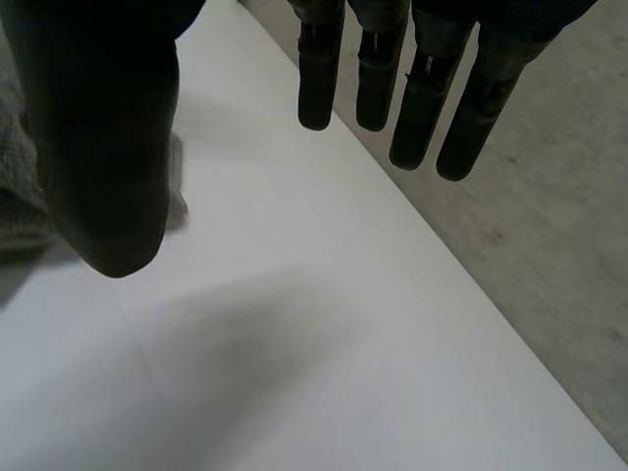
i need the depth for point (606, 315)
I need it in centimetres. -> 53.5 cm
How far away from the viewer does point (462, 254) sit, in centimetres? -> 65.2 cm
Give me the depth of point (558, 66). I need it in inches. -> 21.2 in
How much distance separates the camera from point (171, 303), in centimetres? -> 32.8 cm
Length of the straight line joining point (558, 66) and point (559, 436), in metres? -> 0.503 m
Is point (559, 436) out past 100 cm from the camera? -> no
